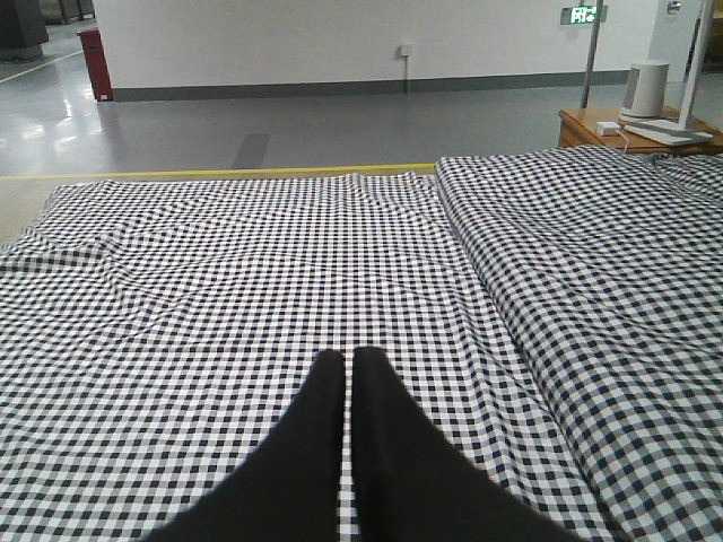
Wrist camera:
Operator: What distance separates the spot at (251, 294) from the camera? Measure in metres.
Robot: 1.000
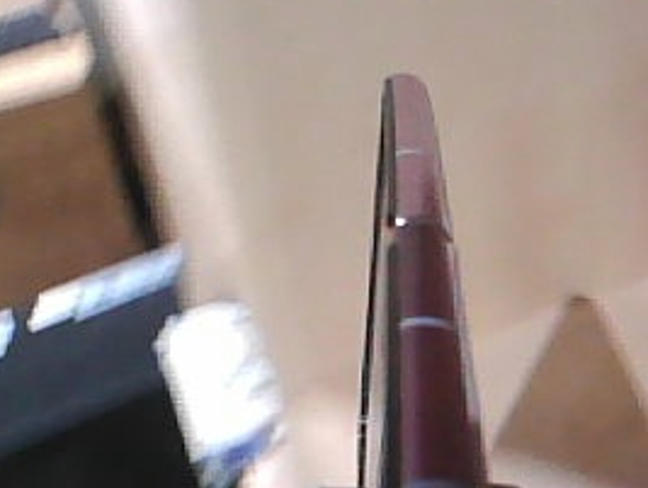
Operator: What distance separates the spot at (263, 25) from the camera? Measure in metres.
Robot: 0.306
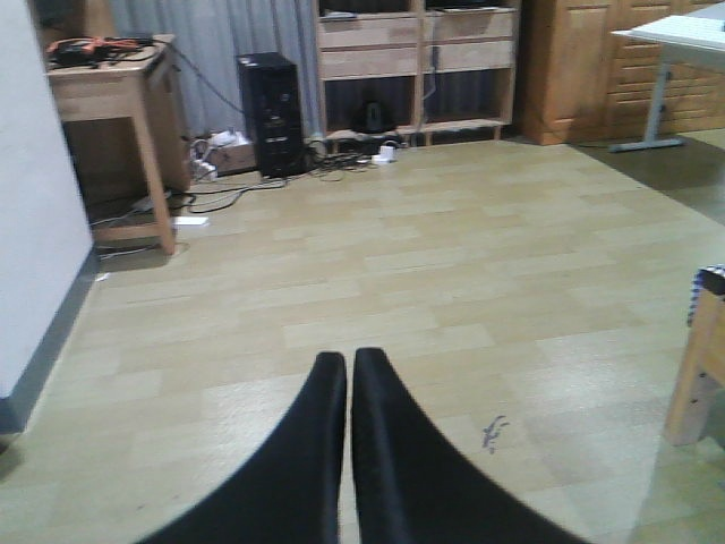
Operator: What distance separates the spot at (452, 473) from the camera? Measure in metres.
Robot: 0.078
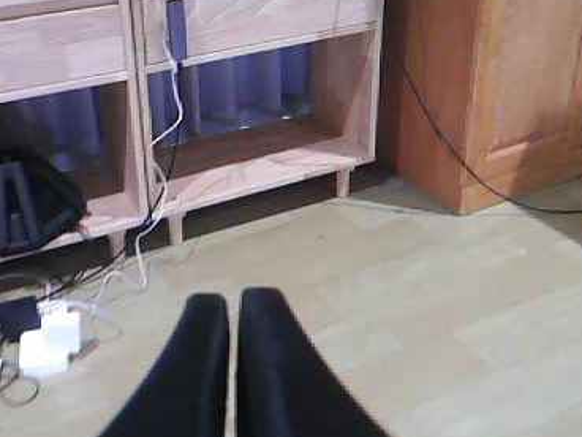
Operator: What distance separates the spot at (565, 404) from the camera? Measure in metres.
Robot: 1.416
